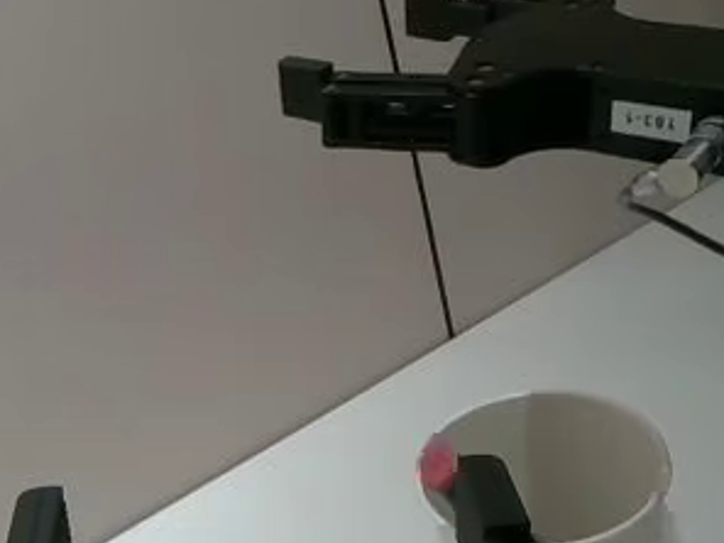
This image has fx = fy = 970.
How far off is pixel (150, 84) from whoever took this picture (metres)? around 0.469 m
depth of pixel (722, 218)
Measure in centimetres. around 71.2 cm
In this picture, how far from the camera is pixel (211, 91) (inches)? around 19.4 in
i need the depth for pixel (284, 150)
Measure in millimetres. around 529 mm
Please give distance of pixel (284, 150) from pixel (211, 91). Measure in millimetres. around 58 mm
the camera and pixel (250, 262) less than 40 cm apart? no
